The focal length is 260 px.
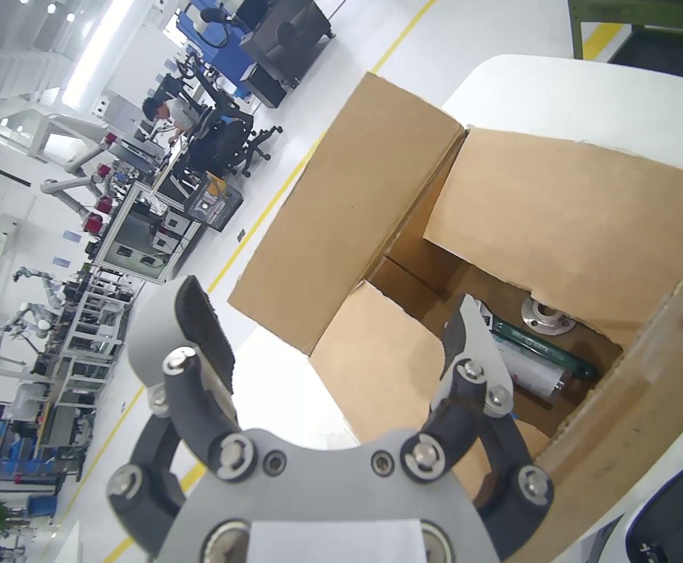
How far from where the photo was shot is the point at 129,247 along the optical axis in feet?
9.71

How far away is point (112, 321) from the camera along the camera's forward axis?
425.0 cm

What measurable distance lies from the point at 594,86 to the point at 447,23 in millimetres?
1945

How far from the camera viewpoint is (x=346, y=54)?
2.38 m

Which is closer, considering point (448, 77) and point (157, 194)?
point (448, 77)

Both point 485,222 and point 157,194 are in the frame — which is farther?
point 157,194

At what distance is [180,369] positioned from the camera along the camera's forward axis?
0.07 metres

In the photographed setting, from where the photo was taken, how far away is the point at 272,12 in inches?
97.76

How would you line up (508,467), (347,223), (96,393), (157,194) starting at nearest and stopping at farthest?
(508,467)
(347,223)
(157,194)
(96,393)

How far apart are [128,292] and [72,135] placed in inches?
141.81

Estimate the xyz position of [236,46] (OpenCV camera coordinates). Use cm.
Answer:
(-129.5, -319.4, 322.3)

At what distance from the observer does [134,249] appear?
117.52 inches

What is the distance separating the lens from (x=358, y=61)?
217.8cm

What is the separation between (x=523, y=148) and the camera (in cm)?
21.1

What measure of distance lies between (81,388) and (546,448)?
584.9cm

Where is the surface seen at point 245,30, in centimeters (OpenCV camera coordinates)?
(-101.5, -294.9, 276.3)

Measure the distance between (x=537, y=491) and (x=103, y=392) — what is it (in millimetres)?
5697

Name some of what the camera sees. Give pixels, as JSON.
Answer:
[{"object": "white tube", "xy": [525, 371]}, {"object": "green-handled wrench", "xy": [538, 346]}, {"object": "metal flange", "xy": [546, 313]}]
